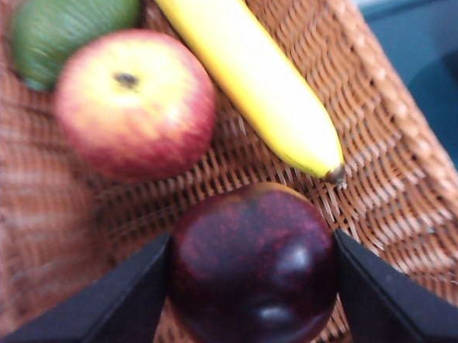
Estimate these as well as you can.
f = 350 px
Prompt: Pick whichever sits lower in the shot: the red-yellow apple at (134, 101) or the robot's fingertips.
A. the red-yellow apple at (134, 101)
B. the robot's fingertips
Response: B. the robot's fingertips

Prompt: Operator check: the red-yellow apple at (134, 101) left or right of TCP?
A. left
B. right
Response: A. left

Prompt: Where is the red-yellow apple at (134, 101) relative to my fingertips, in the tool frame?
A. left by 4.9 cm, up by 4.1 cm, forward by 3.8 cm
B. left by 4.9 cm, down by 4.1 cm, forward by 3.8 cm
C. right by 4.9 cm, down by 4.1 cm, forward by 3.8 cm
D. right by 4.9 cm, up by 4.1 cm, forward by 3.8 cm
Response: A. left by 4.9 cm, up by 4.1 cm, forward by 3.8 cm

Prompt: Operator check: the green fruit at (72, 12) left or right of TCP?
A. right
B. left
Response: B. left

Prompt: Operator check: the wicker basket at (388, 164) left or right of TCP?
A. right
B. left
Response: A. right

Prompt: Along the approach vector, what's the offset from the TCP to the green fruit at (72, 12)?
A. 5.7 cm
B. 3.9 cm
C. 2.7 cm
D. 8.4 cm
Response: D. 8.4 cm

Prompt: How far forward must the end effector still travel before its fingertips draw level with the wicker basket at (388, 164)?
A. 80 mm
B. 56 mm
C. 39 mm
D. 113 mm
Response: B. 56 mm

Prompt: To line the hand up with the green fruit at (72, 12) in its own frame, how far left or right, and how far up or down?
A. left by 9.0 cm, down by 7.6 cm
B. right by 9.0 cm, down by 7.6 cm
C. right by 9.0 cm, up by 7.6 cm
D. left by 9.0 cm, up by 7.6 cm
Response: D. left by 9.0 cm, up by 7.6 cm

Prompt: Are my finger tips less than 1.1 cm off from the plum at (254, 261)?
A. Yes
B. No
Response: B. No

